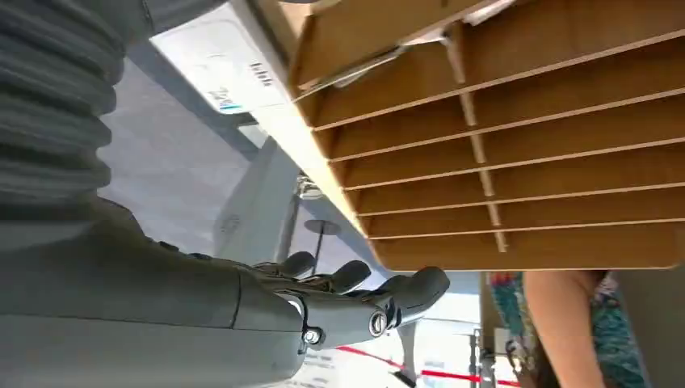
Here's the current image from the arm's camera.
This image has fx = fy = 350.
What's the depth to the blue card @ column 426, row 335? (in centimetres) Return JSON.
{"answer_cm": null}
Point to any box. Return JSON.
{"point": [526, 154]}
